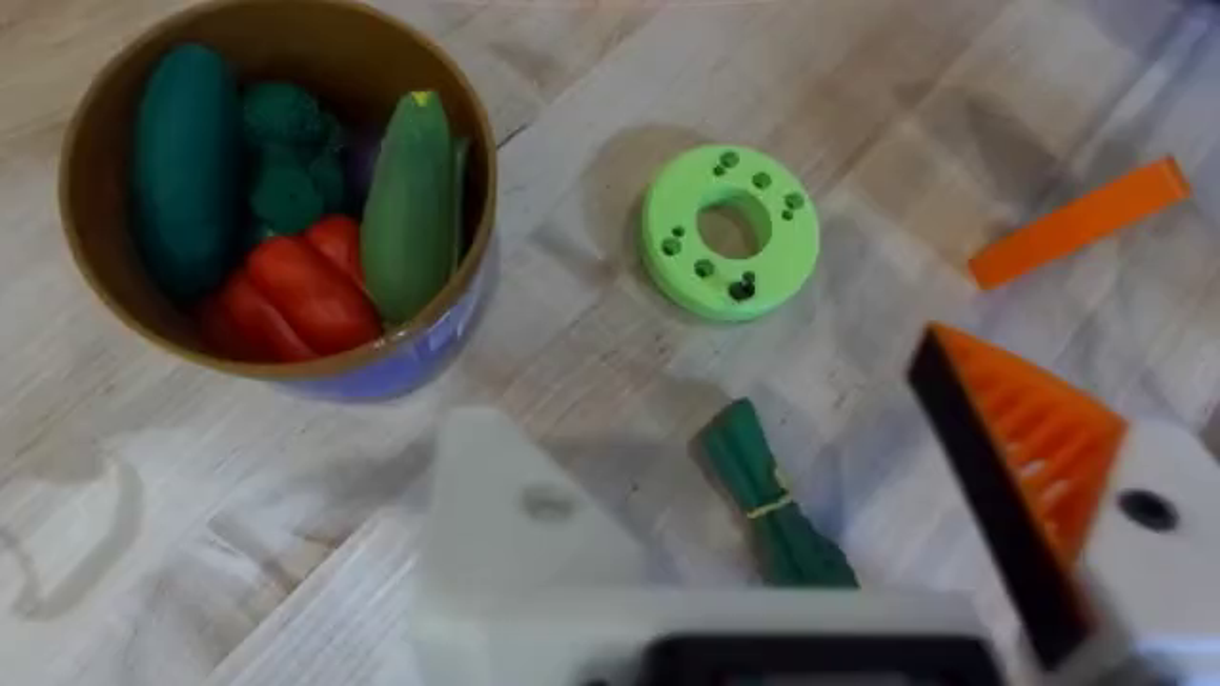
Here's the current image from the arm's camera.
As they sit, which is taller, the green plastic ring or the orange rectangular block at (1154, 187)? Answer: the orange rectangular block
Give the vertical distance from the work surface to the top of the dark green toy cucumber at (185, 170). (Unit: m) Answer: about 0.100 m
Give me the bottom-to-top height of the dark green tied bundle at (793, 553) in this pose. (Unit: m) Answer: about 0.022 m
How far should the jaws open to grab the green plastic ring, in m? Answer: about 0.093 m
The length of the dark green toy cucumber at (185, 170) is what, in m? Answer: about 0.096 m
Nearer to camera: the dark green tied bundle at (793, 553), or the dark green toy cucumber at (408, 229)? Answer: the dark green toy cucumber
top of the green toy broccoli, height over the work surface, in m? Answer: about 0.080 m
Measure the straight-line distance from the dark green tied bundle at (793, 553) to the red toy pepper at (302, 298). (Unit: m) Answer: about 0.230 m
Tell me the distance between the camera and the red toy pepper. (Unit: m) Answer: about 0.266 m
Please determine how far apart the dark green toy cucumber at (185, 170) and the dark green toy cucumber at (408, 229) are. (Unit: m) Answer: about 0.085 m
